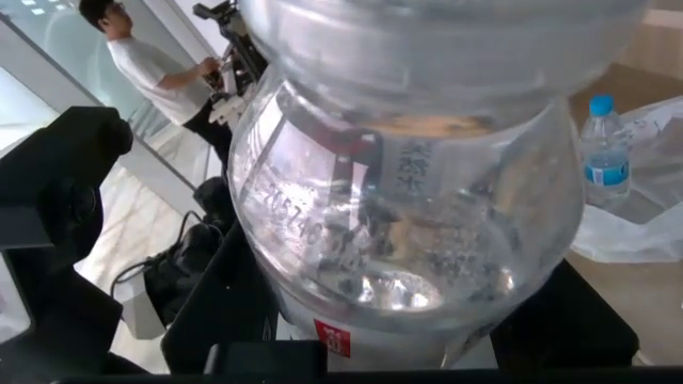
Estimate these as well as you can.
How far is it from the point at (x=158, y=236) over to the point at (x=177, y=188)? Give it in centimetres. 40.3
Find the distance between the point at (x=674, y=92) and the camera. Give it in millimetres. 701
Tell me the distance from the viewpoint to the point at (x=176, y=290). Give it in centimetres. 57.3
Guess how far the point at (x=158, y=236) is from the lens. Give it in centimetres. 269.8
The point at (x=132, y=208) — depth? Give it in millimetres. 2981
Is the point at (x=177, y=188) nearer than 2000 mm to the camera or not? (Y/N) N
